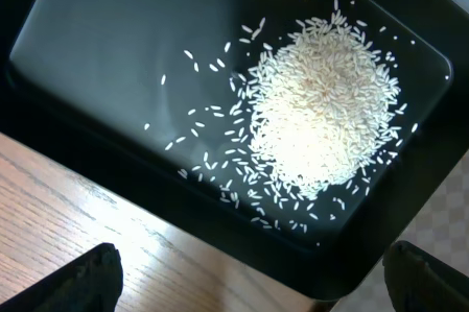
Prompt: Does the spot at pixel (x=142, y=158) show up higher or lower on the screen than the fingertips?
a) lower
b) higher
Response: b)

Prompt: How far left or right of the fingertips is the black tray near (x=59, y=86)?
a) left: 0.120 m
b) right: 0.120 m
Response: a)

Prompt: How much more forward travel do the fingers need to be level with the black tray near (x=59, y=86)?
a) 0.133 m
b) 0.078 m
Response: a)

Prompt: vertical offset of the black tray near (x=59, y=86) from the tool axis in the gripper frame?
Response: Up: 0.010 m.

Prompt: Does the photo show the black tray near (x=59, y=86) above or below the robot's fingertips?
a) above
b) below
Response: a)

